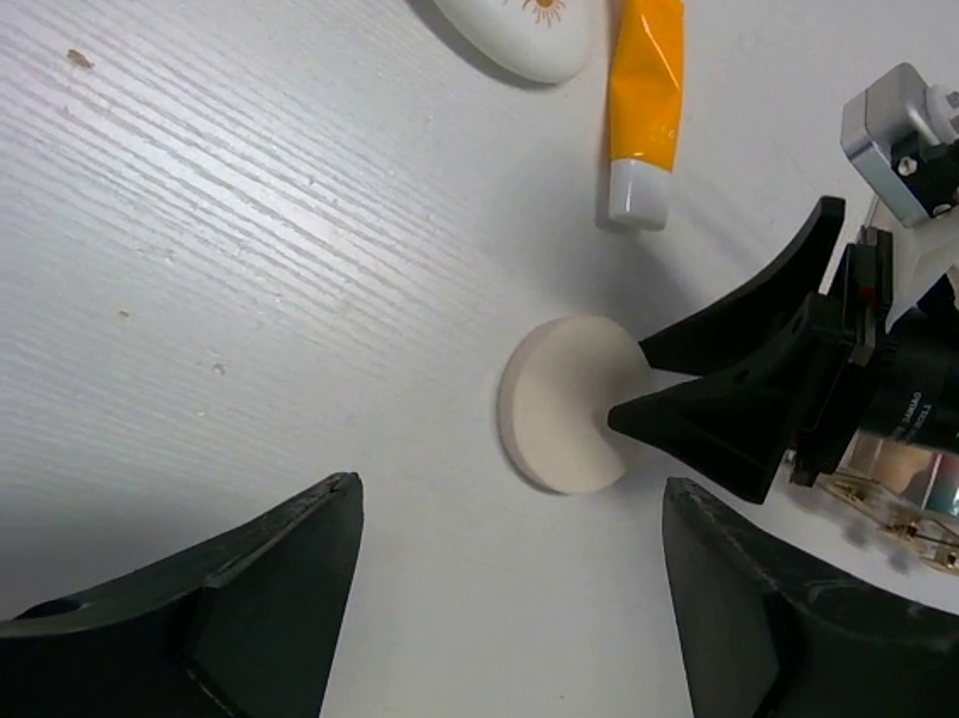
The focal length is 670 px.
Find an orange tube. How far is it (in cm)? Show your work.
Location: (645, 69)
Opposite edges: (608, 112), (680, 115)
Span in the image = √((680 - 608)² + (115 - 112)²) = 72 px
Actual span ≈ 3.5 cm
Distance = focal length × actual span / span in the image = 670 × 3.5 / 72 = 32.6 cm
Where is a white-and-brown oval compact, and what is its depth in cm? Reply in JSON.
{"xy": [512, 26], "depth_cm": 27.0}
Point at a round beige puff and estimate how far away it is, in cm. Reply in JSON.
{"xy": [560, 410], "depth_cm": 31.9}
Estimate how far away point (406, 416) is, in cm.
28.7
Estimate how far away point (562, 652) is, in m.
0.354
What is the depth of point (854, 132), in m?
0.215
